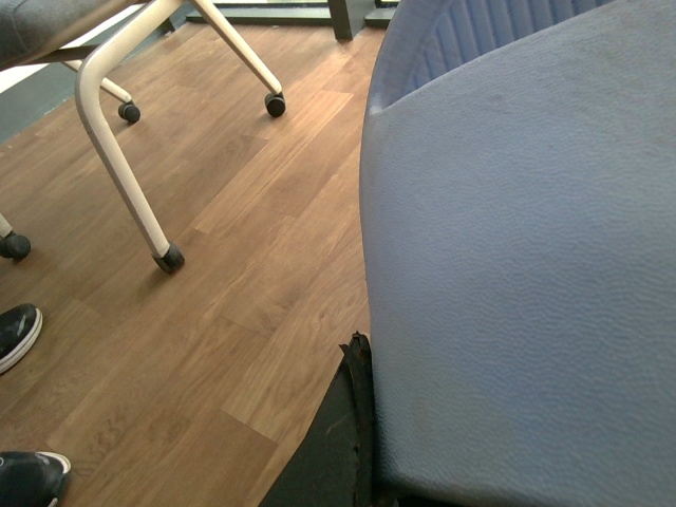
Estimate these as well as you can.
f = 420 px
Query: Locate the wood floor and estimate the distance from the camera (m). If something is missing from the image, reply "None".
Result: (244, 265), 0.77 metres
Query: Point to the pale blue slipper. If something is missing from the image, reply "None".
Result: None
Query: What's the distance between pixel (323, 102) and pixel (644, 304)?
Result: 1.11 metres.
